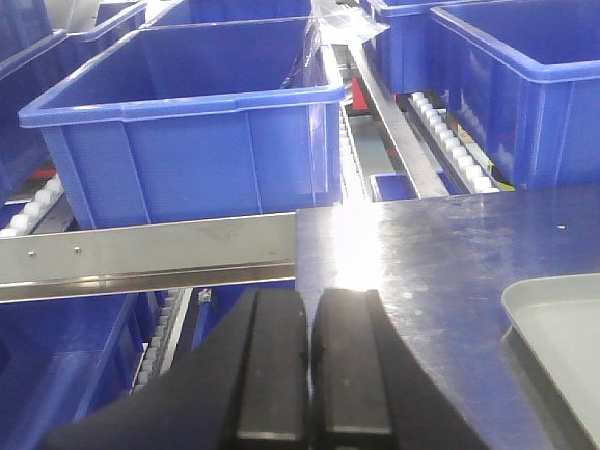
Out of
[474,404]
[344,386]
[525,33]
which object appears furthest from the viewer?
[525,33]

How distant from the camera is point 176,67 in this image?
93.6 centimetres

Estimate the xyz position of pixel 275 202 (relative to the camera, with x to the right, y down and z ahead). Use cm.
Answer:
(-3.0, -2.8, 62.4)

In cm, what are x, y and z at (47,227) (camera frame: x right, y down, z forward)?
(-33.0, 0.2, 67.1)

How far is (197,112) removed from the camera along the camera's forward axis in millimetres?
532

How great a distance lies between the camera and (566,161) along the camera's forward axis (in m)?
0.604

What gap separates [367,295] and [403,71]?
92.3 centimetres

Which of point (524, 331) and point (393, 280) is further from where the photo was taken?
point (393, 280)

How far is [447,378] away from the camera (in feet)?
1.085

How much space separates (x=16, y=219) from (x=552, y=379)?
652mm

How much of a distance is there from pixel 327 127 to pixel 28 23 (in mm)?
574

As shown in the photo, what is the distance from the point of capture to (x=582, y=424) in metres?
0.272

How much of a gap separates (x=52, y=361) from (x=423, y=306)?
3.898 feet

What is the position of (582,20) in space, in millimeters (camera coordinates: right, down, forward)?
(479, -347, 868)

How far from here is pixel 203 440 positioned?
0.065 meters

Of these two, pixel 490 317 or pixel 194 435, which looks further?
pixel 490 317

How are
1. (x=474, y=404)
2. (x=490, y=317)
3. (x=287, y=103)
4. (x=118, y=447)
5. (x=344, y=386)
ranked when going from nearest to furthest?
(x=118, y=447) → (x=344, y=386) → (x=474, y=404) → (x=490, y=317) → (x=287, y=103)

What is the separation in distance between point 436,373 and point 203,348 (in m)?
0.275

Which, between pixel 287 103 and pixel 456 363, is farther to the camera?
pixel 287 103

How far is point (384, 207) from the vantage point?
59.2cm

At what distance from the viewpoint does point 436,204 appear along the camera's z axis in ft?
1.919

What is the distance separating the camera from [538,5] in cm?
85.6

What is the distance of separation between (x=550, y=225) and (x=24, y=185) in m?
0.706
